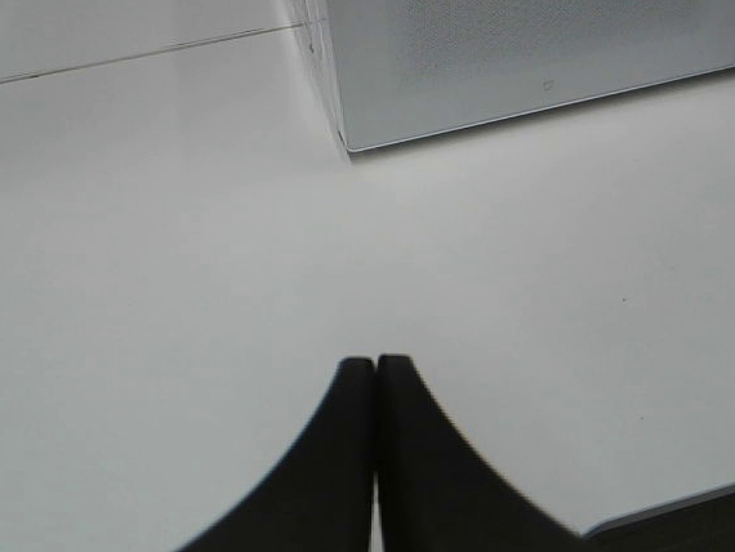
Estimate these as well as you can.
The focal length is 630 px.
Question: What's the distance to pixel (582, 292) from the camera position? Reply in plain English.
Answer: About 43.7 centimetres from the camera.

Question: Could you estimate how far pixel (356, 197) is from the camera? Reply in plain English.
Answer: 51.9 centimetres.

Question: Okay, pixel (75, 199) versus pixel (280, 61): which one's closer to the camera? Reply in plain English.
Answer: Pixel (75, 199) is closer to the camera.

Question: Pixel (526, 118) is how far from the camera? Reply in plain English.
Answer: Estimated at 56.0 centimetres.

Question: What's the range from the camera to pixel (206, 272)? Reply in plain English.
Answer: Around 48.3 centimetres.

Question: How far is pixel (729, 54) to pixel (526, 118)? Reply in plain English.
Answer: I'd say 18.0 centimetres.

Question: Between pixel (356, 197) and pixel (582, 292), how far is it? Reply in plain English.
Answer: They're about 19.1 centimetres apart.

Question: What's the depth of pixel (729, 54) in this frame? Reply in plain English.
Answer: Pixel (729, 54) sits about 54.4 centimetres away.

